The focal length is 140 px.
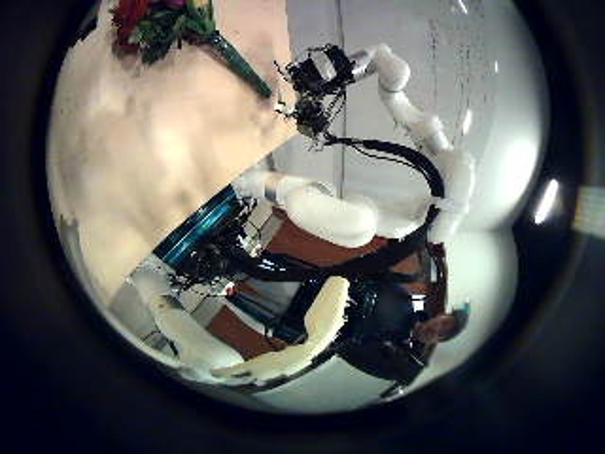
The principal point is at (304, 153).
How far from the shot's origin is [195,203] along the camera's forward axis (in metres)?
0.292

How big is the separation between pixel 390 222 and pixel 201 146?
0.436 metres

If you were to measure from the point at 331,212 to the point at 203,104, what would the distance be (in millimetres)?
368

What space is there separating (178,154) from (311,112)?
317mm

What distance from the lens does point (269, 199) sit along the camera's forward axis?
1.308 ft

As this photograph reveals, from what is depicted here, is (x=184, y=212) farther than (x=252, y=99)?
No

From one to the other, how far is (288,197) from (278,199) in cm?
7.4

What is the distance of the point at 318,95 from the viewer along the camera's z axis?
0.330m

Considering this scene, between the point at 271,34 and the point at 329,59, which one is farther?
the point at 271,34

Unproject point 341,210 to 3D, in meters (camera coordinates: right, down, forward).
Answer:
(0.066, 0.104, 0.245)

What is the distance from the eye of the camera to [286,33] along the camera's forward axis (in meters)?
0.461

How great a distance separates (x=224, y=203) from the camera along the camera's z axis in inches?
16.04

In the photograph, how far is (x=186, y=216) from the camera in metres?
0.266

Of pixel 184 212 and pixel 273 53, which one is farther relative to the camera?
pixel 273 53

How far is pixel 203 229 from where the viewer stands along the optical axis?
0.349 metres

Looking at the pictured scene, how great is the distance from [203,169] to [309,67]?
35.5 centimetres

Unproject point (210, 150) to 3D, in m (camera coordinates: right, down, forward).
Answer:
(-0.237, -0.007, 0.323)

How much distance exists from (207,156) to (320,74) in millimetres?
332

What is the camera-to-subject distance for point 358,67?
0.307 meters

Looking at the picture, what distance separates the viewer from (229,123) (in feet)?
1.167

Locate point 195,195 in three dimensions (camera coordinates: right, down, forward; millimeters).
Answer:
(-269, 105, 292)
